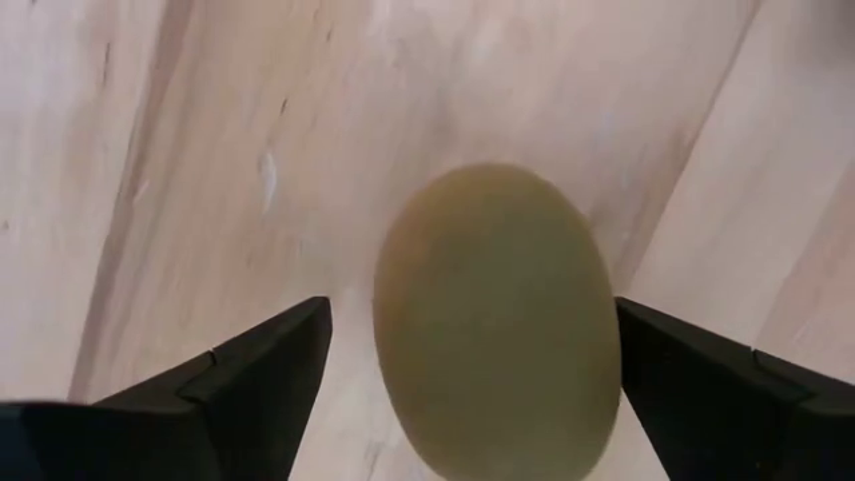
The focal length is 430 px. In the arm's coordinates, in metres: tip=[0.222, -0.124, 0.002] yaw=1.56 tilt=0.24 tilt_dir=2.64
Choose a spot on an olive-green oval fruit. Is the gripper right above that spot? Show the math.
Olive-green oval fruit: pixel (494, 321)
Where the gripper would land: (471, 320)
Gap right in the image: about -0.001 m
Gap up in the image: about 0.009 m
Image right, in the arm's axes = (cos(yaw), sin(yaw)) = (cos(1.56), sin(1.56)) = (0.011, 1.000)
Image up, in the arm's axes = (-sin(yaw), cos(yaw)) = (-1.000, 0.011)
Move = gap right * image right + gap up * image up = -0.001 * (0.011, 1.000) + 0.009 * (-1.000, 0.011) = (-0.009, -0.001) m
Target = tip + move = (0.222, -0.124) + (-0.009, -0.001) = (0.213, -0.125) m
Length of the move = sqrt((-0.009)^2 + (-0.001)^2) = 0.009 m
Lined up (within 0.02 m)? 0.009 < 0.02, so yes
